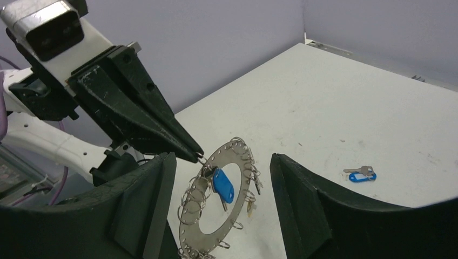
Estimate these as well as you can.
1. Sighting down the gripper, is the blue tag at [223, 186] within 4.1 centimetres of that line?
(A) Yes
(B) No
(B) No
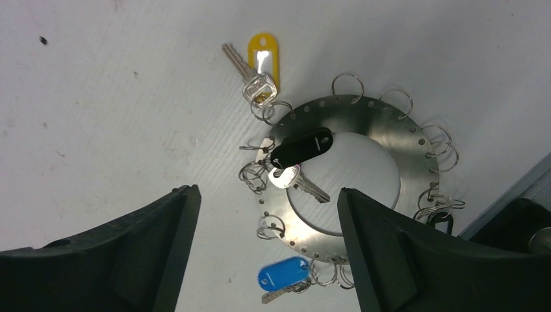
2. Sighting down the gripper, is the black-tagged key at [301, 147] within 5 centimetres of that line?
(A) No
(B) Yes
(B) Yes
